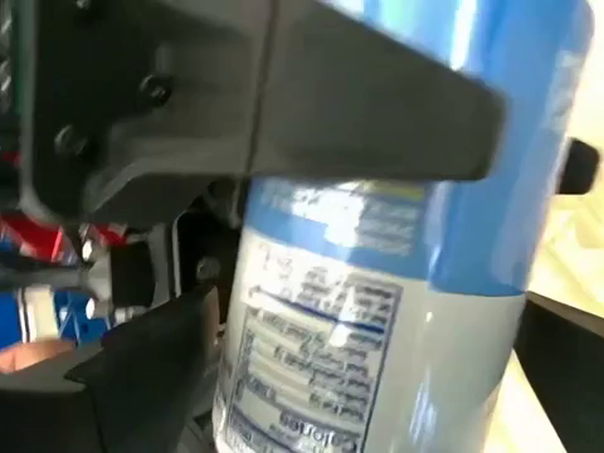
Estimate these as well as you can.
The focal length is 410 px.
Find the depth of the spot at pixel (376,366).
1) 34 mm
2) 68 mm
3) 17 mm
2)
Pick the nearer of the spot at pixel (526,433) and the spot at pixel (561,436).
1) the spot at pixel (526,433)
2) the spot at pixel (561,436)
2)
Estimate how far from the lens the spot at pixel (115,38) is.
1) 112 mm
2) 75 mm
2)
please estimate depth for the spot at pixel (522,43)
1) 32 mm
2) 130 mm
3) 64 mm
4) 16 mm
3)
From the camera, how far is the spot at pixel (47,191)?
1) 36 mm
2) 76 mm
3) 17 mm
2)
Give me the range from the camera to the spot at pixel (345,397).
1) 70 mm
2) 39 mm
1)
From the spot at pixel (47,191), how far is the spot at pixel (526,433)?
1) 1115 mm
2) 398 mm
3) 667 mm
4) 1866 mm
2)
